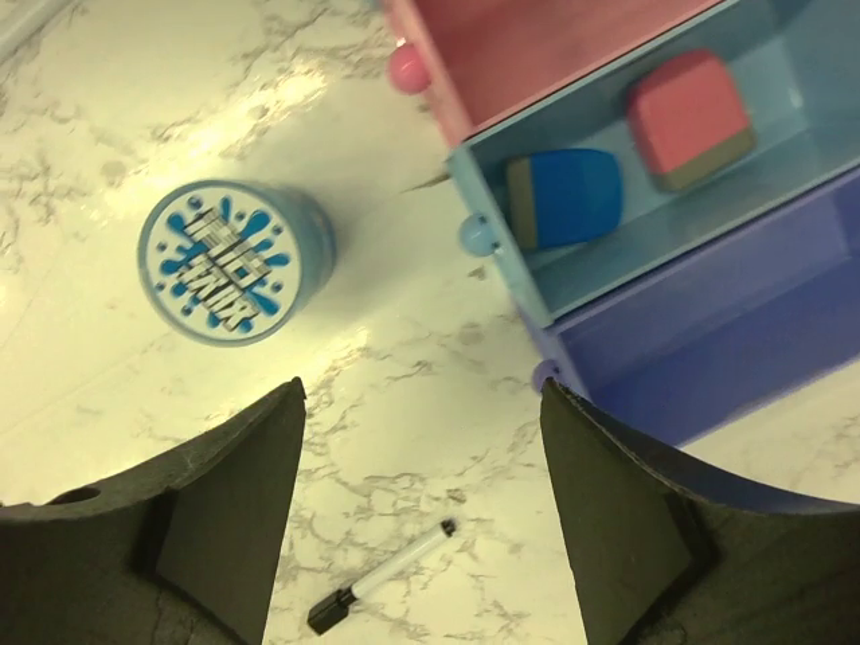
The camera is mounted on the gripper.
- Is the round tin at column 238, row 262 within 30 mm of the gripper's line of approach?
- No.
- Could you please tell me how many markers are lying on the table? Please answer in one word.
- One
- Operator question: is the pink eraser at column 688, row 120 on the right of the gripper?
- Yes.
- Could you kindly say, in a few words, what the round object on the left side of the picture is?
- A round container with a blue splash design
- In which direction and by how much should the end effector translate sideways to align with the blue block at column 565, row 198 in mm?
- Right: 65 mm.
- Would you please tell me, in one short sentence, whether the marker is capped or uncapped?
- The marker is capped.
